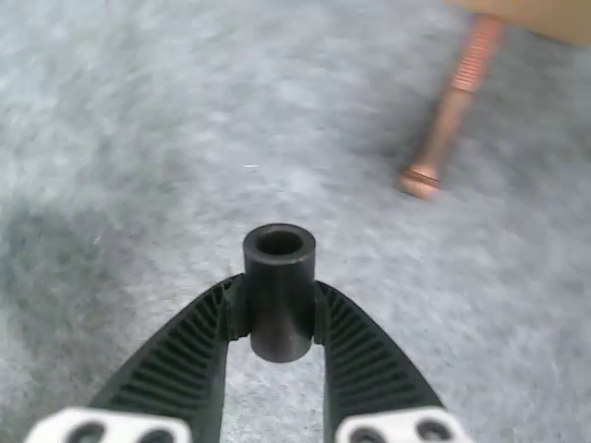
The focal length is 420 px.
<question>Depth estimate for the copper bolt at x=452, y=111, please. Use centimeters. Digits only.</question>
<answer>16.8</answer>
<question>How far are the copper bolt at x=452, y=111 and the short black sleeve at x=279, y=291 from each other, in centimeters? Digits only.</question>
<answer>10.7</answer>
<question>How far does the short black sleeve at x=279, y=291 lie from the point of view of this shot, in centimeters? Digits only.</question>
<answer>11.3</answer>
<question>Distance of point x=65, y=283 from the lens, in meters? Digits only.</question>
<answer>0.207</answer>
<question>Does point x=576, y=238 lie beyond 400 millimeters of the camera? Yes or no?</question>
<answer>No</answer>
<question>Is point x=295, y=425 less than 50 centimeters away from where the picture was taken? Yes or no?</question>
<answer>Yes</answer>
